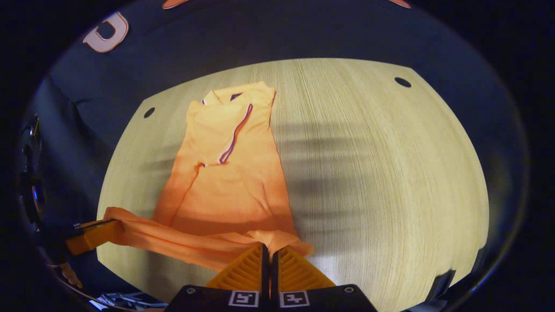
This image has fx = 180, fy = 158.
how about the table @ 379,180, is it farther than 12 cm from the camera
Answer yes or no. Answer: yes
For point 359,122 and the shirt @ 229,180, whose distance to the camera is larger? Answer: point 359,122
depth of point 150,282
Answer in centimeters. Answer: approximately 17.5 cm
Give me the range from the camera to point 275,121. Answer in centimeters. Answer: approximately 33.9 cm
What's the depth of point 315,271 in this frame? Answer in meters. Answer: approximately 0.087 m
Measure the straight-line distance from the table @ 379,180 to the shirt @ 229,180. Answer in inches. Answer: approximately 9.4 in
